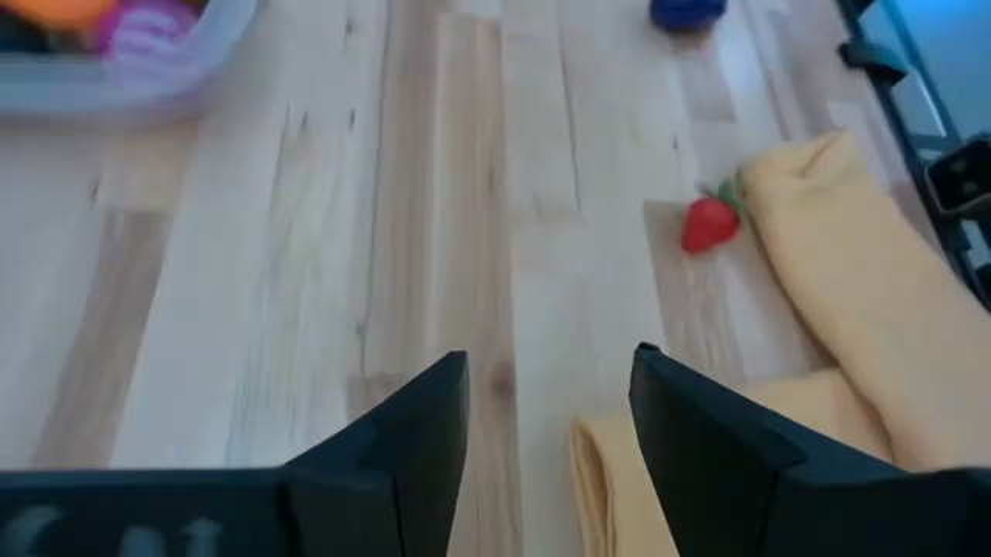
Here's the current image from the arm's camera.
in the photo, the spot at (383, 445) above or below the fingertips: below
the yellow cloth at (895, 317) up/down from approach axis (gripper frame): down: 6.5 centimetres
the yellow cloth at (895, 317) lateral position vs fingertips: right: 22.6 centimetres
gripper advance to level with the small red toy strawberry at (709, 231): 19.3 centimetres
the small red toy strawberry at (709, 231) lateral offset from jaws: right: 11.3 centimetres
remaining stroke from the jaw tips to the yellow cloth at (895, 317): 17.7 centimetres
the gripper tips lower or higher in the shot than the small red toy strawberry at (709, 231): lower
